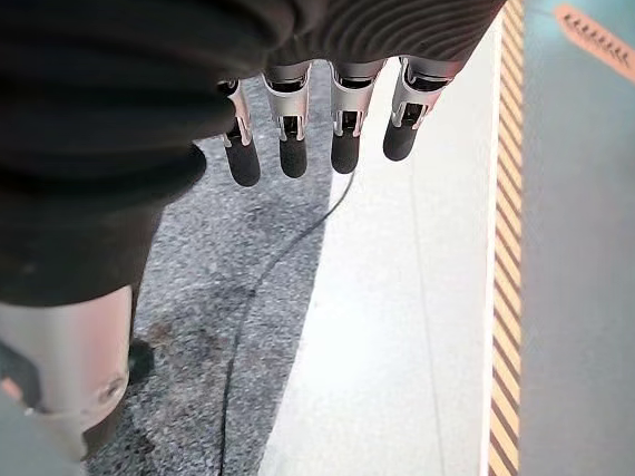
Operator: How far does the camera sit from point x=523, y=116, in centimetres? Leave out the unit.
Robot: 104.6
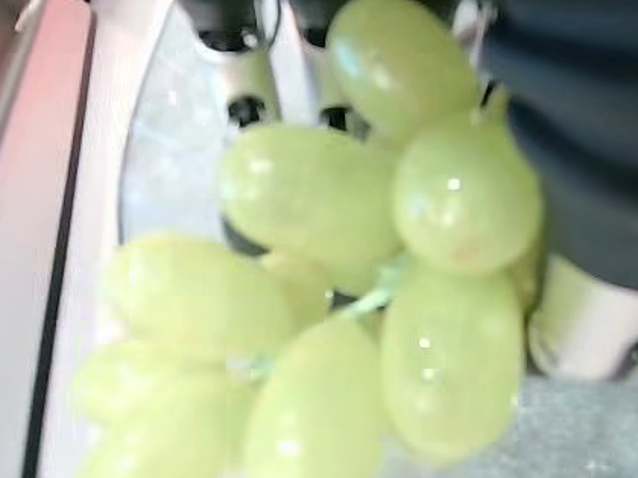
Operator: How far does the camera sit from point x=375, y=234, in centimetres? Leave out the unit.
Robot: 9.2
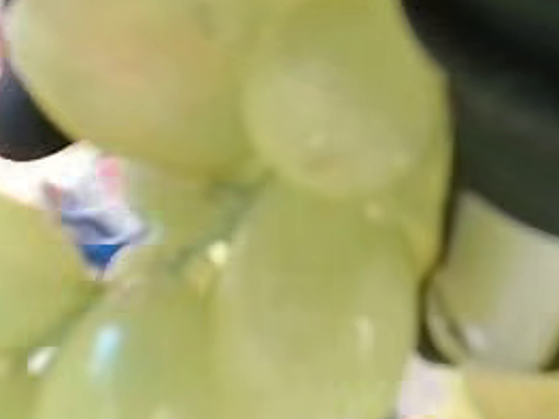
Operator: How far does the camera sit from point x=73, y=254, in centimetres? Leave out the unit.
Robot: 9.3
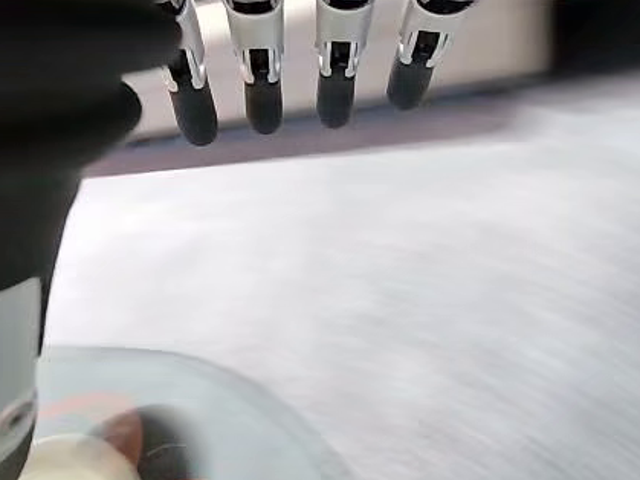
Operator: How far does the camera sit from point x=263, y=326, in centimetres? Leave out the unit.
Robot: 92.6
